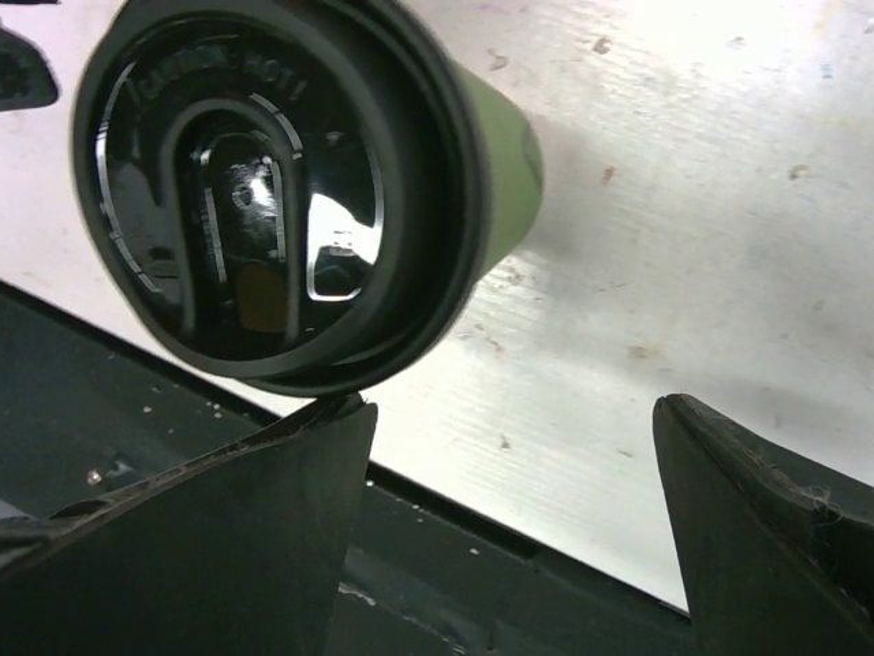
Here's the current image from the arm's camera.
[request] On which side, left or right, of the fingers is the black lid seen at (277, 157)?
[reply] Going by the photo, left.
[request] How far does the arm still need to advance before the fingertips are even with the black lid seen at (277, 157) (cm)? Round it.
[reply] Roughly 1 centimeter ahead of the tips.
